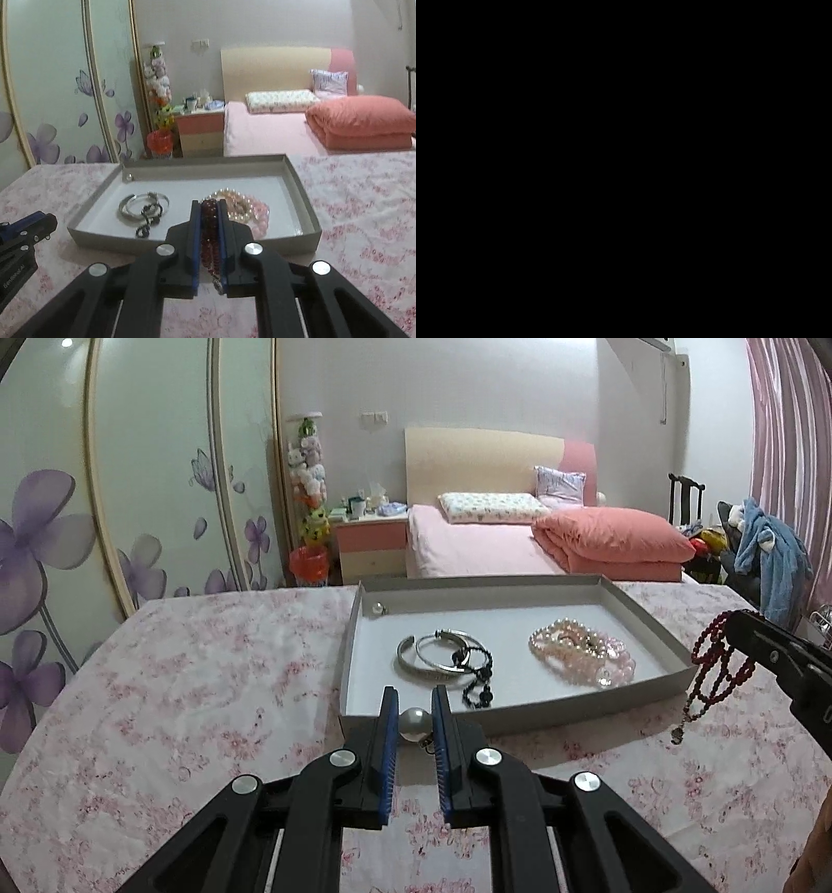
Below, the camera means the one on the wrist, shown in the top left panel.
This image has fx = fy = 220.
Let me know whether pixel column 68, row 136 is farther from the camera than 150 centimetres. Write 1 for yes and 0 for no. 0
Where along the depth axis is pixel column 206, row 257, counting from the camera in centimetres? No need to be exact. 11
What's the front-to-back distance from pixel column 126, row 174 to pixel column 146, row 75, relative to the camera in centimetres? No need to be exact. 157
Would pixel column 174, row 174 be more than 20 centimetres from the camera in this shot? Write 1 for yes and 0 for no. 1
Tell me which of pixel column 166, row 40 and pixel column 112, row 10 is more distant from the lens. pixel column 166, row 40
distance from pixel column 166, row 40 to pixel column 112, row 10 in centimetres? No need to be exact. 69
